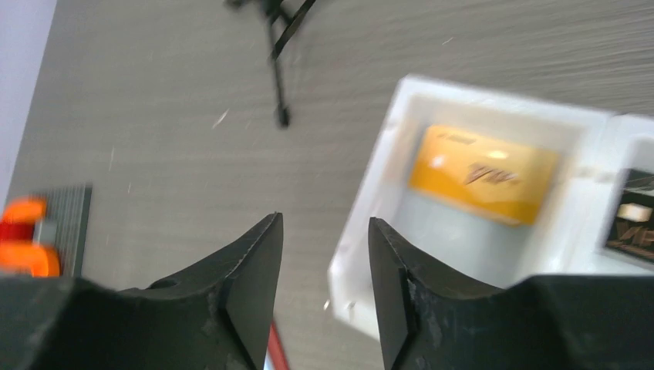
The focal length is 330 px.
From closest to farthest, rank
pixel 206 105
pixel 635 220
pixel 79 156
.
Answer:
pixel 635 220, pixel 206 105, pixel 79 156

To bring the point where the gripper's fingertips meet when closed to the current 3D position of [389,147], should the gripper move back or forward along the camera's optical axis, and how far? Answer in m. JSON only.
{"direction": "forward", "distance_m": 0.072}

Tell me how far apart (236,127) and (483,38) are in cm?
26.3

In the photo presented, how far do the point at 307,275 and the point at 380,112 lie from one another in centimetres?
16.7

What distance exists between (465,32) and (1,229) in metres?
0.575

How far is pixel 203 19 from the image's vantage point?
0.432 metres

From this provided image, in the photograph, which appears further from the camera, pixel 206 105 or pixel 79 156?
pixel 79 156

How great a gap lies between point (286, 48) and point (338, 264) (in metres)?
0.259

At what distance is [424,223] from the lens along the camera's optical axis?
277 mm

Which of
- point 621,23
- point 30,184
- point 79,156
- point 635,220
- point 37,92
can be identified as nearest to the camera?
point 635,220

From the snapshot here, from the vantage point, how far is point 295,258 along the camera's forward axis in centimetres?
31.8

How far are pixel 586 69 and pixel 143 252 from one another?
476mm

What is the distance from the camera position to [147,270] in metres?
0.390

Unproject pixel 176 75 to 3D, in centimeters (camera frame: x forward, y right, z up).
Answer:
(43.3, -19.9, 14.4)

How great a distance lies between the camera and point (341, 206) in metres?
0.310

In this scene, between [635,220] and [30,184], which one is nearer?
[635,220]

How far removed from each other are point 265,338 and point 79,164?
0.501 meters

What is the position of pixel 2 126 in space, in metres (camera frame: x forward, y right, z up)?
(0.573, -0.565, 0.103)

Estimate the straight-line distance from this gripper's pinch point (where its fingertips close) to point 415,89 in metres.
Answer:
0.122

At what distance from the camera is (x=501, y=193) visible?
0.773 feet

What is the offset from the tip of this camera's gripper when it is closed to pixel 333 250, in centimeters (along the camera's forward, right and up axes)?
(15.6, 0.7, -4.2)

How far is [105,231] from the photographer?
432 millimetres

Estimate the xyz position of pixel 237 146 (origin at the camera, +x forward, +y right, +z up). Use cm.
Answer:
(37.1, -10.1, 4.4)

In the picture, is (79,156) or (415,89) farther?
(79,156)

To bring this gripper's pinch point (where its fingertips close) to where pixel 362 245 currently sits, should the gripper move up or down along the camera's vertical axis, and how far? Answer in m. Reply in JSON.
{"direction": "down", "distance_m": 0.023}

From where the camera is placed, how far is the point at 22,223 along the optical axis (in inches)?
16.89

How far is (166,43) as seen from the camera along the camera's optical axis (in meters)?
0.452
